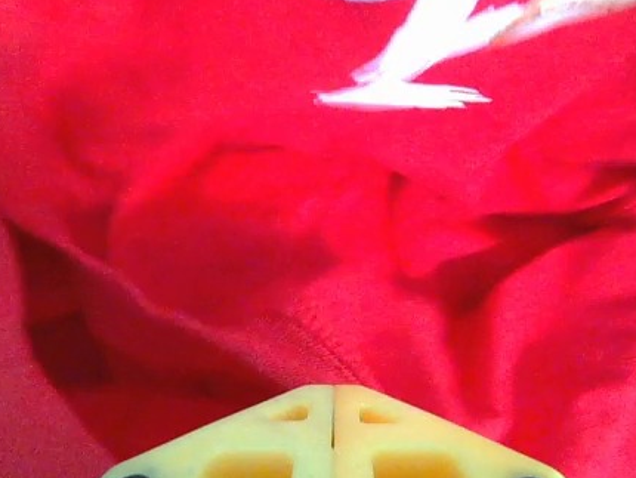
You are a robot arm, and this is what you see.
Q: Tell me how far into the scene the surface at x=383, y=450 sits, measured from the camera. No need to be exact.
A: 0.07 m.
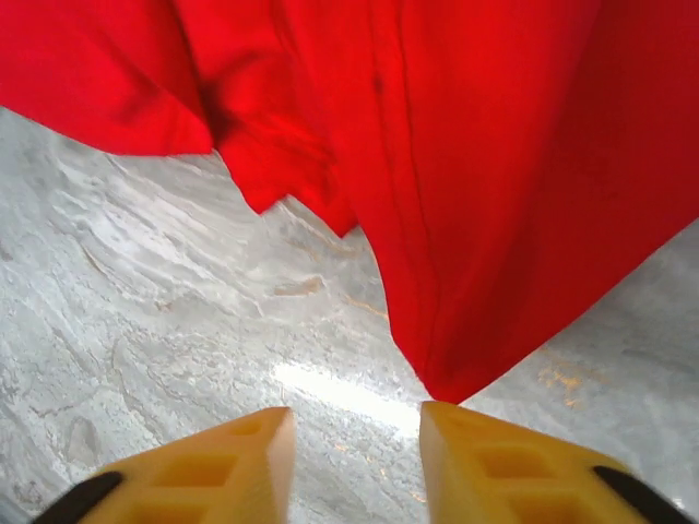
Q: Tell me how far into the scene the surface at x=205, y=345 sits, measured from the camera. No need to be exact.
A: 0.20 m.
